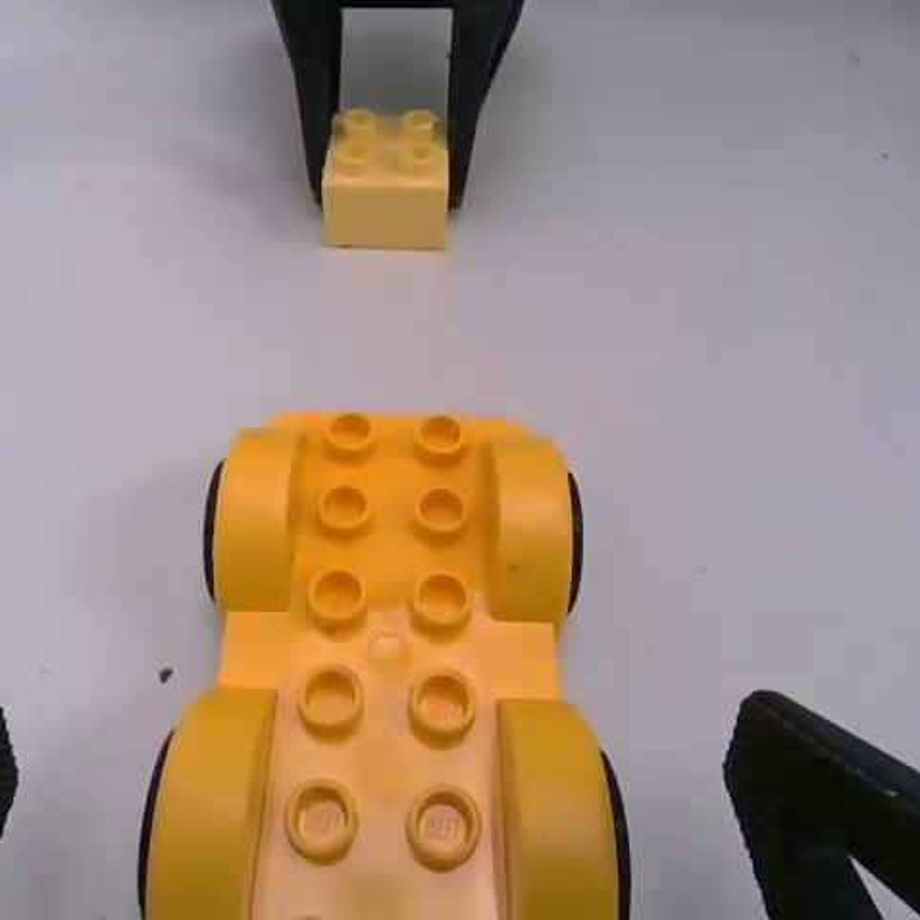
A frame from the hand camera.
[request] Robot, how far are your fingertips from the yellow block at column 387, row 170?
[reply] Approx. 14.8 centimetres
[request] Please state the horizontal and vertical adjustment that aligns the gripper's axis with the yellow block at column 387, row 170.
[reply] 0.4 centimetres right, 5.6 centimetres up
